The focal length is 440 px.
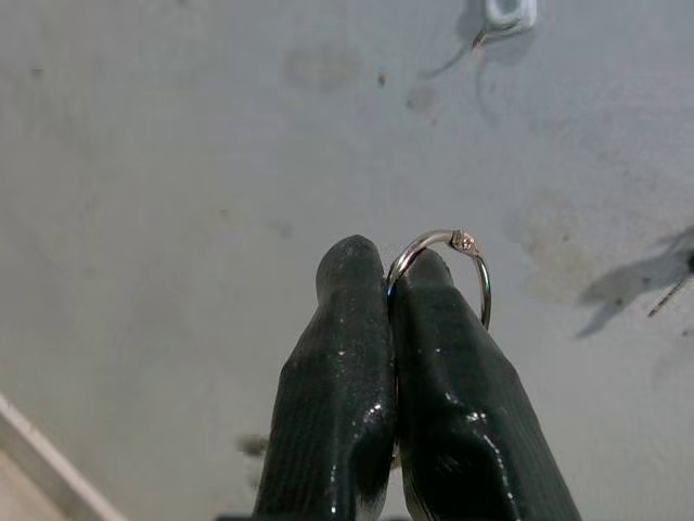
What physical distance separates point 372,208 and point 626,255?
0.742ft

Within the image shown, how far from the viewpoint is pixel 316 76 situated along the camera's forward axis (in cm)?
43.0

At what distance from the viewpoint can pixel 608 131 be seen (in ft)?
1.173

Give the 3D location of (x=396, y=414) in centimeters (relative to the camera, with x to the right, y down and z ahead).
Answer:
(0.7, 2.3, 6.2)

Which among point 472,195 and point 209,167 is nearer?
point 472,195

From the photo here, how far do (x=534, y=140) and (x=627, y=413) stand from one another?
0.259 m

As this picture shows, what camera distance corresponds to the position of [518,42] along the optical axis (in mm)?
364

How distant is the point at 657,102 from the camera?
343 mm

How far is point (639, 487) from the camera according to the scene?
15.96 inches

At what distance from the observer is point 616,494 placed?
0.413m

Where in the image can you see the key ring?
(455, 266)

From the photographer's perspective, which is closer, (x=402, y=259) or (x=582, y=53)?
(x=402, y=259)

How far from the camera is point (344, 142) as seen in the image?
43.3cm

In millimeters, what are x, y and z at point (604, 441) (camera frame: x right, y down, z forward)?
(241, 174, 407)

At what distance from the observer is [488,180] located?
1.296 ft

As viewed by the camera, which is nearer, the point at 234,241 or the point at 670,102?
the point at 670,102

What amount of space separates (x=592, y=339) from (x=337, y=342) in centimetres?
40.2

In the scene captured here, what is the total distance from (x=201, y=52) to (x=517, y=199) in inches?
14.11
